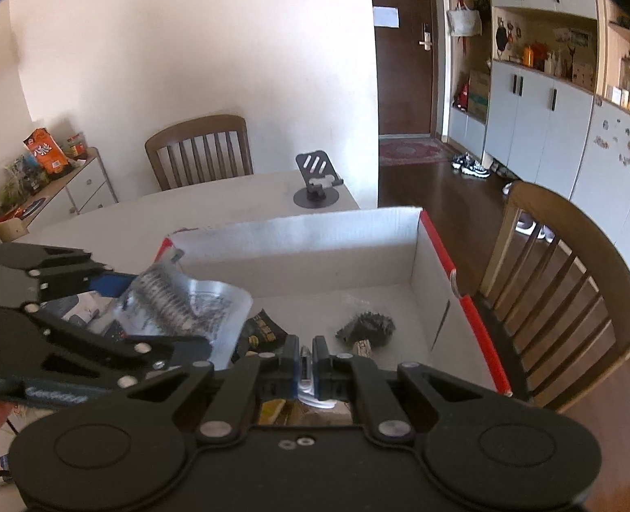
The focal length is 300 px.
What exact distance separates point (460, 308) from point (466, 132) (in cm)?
275.8

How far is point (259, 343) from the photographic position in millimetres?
286

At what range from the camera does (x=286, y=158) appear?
1298 mm

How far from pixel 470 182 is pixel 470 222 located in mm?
585

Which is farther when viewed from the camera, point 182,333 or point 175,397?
point 182,333

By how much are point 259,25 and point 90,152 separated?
940mm

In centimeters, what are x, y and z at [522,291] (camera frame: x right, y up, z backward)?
(49.4, -7.8, -59.5)

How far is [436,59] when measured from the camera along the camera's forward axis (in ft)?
7.587

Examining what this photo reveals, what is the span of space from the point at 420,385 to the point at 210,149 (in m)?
1.321

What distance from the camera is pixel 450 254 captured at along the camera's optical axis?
154.6 cm

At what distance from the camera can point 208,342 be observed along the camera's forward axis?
0.528 ft

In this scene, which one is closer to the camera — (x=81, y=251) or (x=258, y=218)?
(x=81, y=251)

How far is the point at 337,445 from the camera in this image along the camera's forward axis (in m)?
0.051

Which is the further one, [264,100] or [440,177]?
[440,177]

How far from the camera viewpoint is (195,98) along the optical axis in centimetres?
106.6

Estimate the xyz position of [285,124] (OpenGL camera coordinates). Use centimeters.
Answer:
(-12.2, 55.9, -120.1)

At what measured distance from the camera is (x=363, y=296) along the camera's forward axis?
35.7cm
